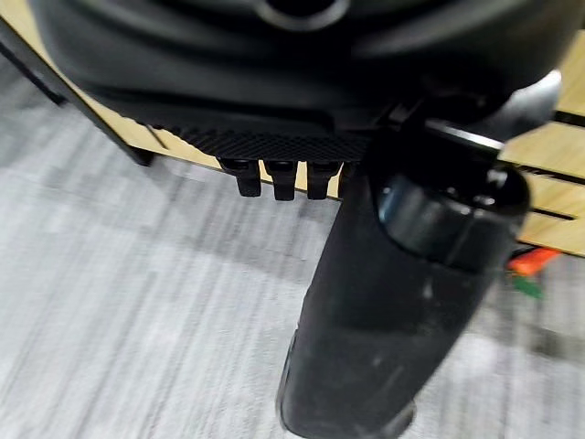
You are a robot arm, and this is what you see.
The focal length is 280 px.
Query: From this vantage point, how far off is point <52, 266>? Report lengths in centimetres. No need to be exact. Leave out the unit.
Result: 73
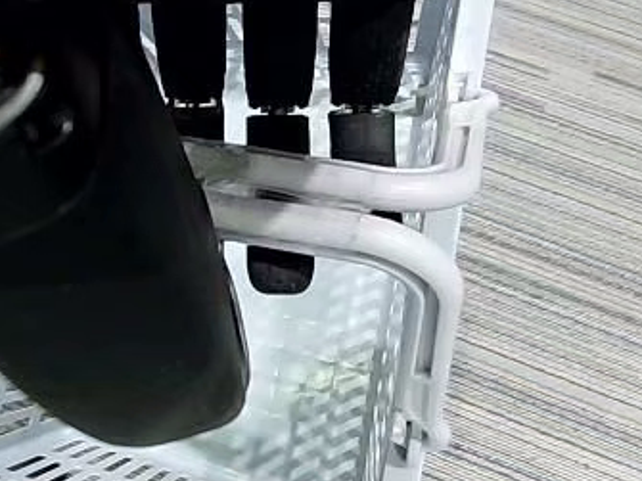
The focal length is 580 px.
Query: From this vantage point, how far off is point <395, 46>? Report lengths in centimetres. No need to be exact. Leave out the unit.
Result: 11
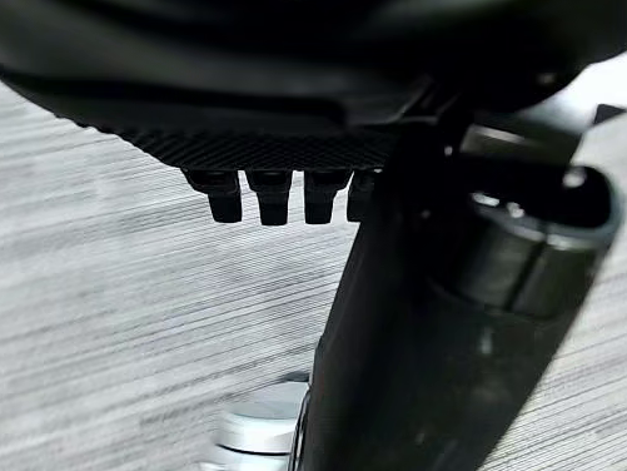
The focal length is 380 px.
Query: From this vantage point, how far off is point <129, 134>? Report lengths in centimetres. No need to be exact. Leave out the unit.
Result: 7
